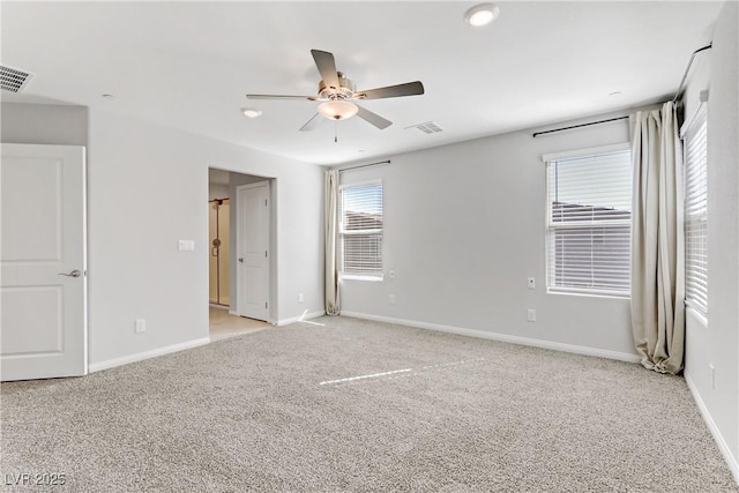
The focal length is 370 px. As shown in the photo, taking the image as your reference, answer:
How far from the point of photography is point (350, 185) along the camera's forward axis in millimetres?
5875

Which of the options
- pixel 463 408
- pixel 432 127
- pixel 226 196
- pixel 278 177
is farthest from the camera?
pixel 226 196

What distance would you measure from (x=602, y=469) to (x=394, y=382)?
1.57m

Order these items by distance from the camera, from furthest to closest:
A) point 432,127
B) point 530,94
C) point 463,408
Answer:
point 432,127, point 530,94, point 463,408

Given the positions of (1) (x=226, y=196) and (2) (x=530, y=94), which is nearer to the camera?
(2) (x=530, y=94)

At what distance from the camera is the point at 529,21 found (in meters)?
2.17

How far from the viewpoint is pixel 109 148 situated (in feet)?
11.7

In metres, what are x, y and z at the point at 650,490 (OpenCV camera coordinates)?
(1.35, 1.17, 1.75)

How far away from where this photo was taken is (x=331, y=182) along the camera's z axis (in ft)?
19.6

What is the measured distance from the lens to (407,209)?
5246mm

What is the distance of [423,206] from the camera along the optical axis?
16.6 feet

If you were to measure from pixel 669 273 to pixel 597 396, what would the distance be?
1390 mm

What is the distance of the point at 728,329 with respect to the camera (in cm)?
198

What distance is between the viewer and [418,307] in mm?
5145

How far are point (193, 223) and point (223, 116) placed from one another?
52.1 inches

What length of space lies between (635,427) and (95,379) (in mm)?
4202

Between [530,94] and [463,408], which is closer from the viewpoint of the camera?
[463,408]

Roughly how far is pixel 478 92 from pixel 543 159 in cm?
138

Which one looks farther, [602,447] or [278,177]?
[278,177]

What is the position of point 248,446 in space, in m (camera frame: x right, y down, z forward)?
(-0.70, 1.16, 2.12)

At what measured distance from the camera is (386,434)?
2252mm

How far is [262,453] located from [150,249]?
275cm

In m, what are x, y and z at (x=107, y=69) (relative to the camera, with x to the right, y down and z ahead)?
(-1.94, -1.31, 2.71)
